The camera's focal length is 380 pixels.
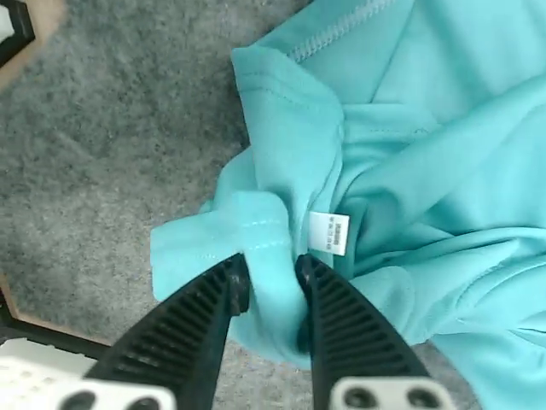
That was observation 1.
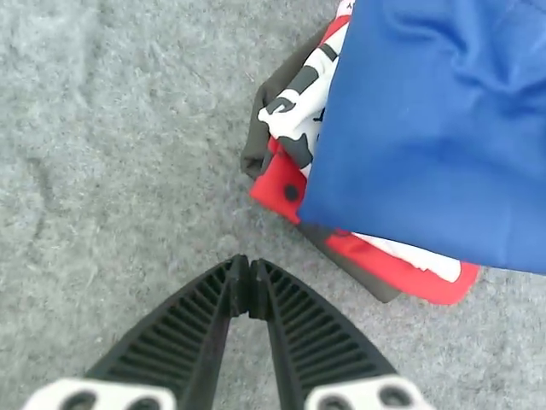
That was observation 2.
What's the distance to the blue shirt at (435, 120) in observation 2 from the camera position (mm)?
196 millimeters
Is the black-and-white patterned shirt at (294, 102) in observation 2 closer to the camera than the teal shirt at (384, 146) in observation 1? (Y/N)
N
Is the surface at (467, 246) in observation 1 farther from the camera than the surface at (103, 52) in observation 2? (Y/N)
N
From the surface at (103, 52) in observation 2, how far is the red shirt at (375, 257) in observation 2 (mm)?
188 millimeters
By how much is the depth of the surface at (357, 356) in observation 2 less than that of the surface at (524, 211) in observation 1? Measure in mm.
82 millimeters
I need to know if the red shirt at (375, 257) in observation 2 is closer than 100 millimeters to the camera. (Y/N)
N
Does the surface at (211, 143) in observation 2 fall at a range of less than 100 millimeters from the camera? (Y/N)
N
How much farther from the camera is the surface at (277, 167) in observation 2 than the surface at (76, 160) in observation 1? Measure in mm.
29 millimeters
